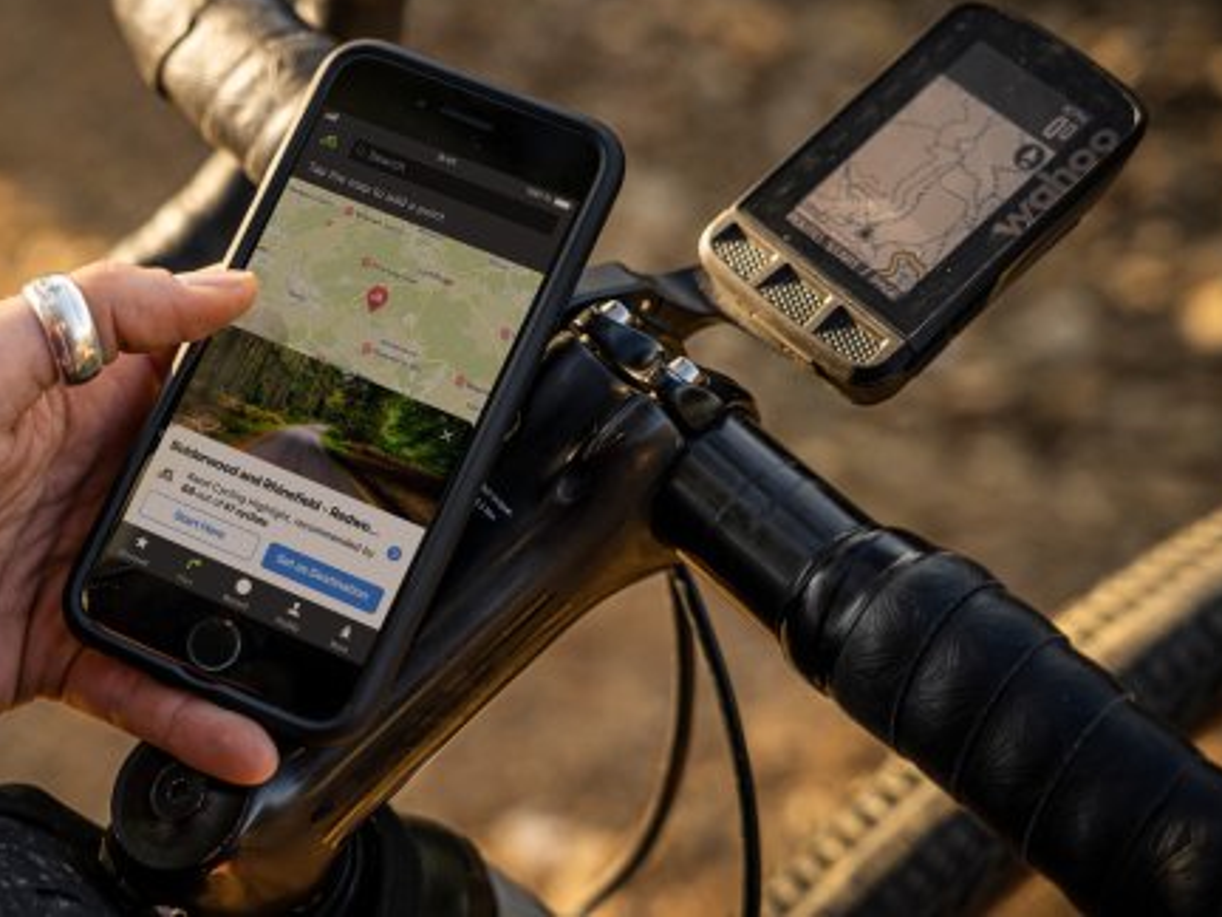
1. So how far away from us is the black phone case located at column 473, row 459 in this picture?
45.5 centimetres.
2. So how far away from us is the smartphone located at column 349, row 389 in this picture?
47.1 centimetres.
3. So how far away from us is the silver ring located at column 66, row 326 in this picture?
48.8 centimetres.
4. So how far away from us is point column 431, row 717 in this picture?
43.7 centimetres.
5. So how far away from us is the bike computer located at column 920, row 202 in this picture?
47.4 centimetres.
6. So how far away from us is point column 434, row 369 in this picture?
46.8 centimetres.
